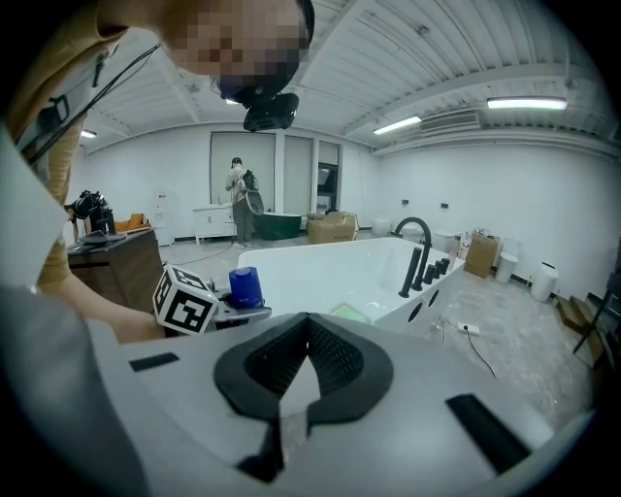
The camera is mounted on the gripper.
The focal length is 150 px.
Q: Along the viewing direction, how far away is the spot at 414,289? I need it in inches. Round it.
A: 21 inches
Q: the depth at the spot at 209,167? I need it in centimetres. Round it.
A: 276 centimetres
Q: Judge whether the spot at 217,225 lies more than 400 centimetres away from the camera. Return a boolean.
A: false
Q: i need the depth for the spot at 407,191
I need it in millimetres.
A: 3489 millimetres
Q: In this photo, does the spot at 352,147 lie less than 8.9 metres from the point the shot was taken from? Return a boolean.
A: true
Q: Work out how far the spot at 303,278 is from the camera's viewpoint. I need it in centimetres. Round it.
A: 102 centimetres
